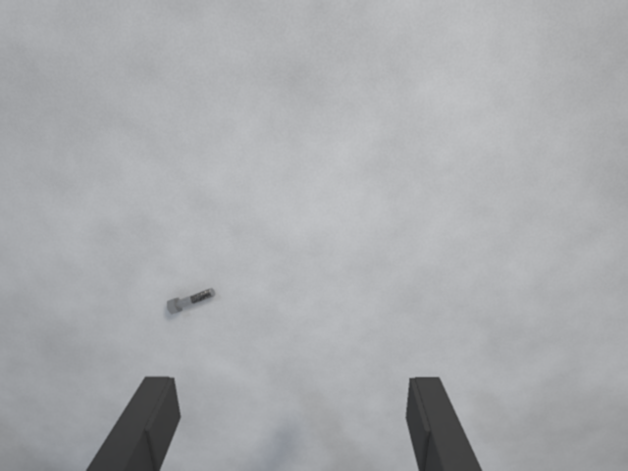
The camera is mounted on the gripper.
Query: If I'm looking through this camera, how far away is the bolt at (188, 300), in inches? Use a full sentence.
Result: Measured from the camera, the bolt at (188, 300) is 8.7 inches away.
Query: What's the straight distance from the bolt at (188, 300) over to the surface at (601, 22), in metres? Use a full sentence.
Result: The segment joining the bolt at (188, 300) and the surface at (601, 22) has a length of 0.228 metres.
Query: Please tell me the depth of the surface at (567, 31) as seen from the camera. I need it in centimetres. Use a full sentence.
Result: From the lens, the surface at (567, 31) is about 16.8 centimetres away.
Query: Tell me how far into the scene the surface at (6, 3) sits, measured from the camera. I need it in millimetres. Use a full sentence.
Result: Seen from the camera, the surface at (6, 3) lies at a depth of 169 millimetres.
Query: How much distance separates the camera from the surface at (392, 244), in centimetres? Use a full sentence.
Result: The camera is separated from the surface at (392, 244) by 21.2 centimetres.
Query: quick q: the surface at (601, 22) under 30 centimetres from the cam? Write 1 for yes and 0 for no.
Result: 1
